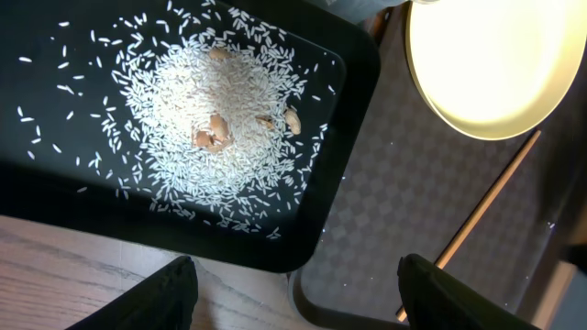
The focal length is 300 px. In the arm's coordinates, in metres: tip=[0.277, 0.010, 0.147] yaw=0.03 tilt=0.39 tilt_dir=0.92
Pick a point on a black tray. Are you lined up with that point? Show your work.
Black tray: pixel (43, 181)
Spot straight below the gripper: (246, 178)
Gap right in the image ≈ -0.145 m
Gap up in the image ≈ 0.002 m
Image right, in the arm's axes = (cos(yaw), sin(yaw)) = (cos(0.03), sin(0.03)) = (1.000, 0.030)
Image up, in the arm's axes = (-sin(yaw), cos(yaw)) = (-0.030, 1.000)
Move = gap right * image right + gap up * image up = -0.145 * (1.000, 0.030) + 0.002 * (-0.030, 1.000) = (-0.145, -0.002) m
Goal = tip + move = (0.277, 0.010) + (-0.145, -0.002) = (0.132, 0.008) m
Distance to move = sqrt((-0.145)^2 + (-0.002)^2) = 0.145 m
Lined up (within 0.02 m)? 0.145 >= 0.02, so no
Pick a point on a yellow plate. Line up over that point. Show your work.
Yellow plate: pixel (496, 49)
Spot straight below the gripper: (246, 178)
Gap right in the image ≈ 0.232 m
Gap up in the image ≈ 0.113 m
Image right, in the arm's axes = (cos(yaw), sin(yaw)) = (cos(0.03), sin(0.03)) = (1.000, 0.030)
Image up, in the arm's axes = (-sin(yaw), cos(yaw)) = (-0.030, 1.000)
Move = gap right * image right + gap up * image up = 0.232 * (1.000, 0.030) + 0.113 * (-0.030, 1.000) = (0.229, 0.120) m
Goal = tip + move = (0.277, 0.010) + (0.229, 0.120) = (0.506, 0.130) m
Distance to move = sqrt(0.229^2 + 0.120^2) = 0.259 m
Lined up already (within 0.02 m)? 0.259 >= 0.02, so no
